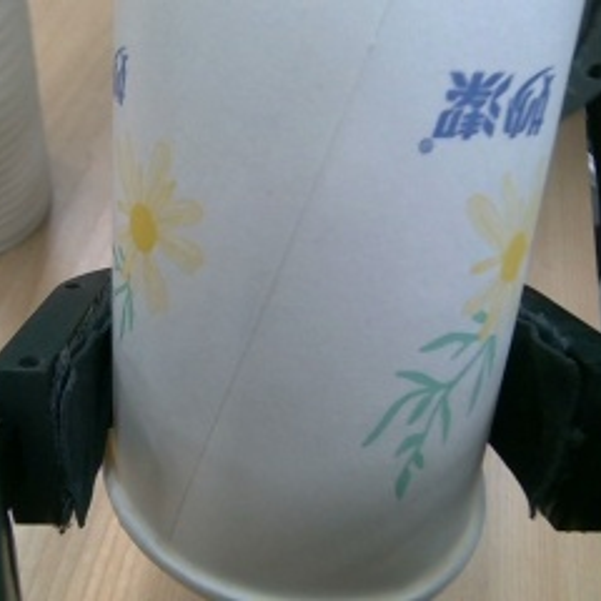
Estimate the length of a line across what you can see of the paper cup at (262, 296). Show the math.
Physical size ≈ 5.5 cm
Edges: (114, 294), (517, 301)
Size in the image = √((517 - 114)² + (301 - 294)²) = 403 px
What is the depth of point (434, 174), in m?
0.058
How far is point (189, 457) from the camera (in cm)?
7.4
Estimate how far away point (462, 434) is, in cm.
7.4
